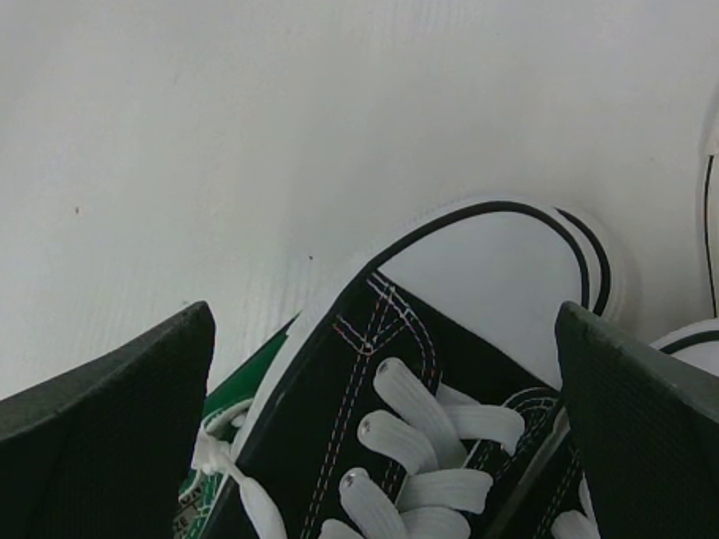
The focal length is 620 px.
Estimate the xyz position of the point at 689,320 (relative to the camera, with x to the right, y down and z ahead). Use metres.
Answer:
(0.138, 0.021, 0.253)

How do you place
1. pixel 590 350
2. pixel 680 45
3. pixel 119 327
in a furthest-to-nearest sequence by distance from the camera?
pixel 119 327
pixel 680 45
pixel 590 350

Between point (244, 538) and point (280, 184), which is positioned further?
point (280, 184)

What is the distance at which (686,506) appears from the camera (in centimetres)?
8.3

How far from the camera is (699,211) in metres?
0.258

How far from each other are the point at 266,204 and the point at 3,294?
0.152 meters

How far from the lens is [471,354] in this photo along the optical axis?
0.184 meters

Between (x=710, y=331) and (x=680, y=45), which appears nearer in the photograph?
(x=710, y=331)

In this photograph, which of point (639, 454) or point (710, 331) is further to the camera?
point (710, 331)

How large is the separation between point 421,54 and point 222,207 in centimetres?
12.5

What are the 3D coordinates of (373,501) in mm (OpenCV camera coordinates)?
(4, 57, 157)

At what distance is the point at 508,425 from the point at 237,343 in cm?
15.9

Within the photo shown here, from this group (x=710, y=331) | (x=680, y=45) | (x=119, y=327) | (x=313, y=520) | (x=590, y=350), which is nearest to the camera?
(x=590, y=350)

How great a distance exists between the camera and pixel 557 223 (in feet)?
0.659

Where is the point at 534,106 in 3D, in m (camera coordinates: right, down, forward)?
(0.082, -0.076, 0.282)

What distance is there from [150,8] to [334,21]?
109mm

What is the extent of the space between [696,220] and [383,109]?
151 millimetres

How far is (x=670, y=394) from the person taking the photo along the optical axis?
88mm

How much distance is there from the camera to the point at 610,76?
0.276 meters

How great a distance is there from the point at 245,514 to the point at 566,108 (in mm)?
216

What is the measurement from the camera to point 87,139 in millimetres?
338

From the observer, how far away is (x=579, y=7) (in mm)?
284

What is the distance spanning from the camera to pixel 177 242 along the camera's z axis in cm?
31.6
